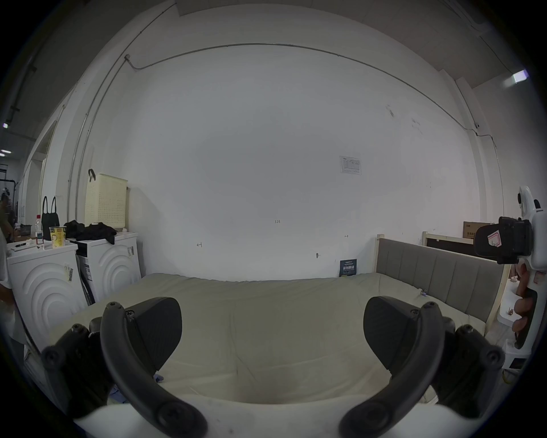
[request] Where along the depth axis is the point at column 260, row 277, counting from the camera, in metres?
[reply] Close to 1.276 metres.
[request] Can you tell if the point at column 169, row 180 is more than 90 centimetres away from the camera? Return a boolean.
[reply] true
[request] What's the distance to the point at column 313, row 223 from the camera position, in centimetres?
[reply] 130.5 centimetres from the camera.
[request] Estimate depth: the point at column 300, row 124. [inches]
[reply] It's about 50.4 inches away.
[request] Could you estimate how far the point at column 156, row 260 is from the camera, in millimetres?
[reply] The depth is 1214 millimetres.
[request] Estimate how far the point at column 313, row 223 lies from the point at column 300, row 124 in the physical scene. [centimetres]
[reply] My estimate is 89.0 centimetres.
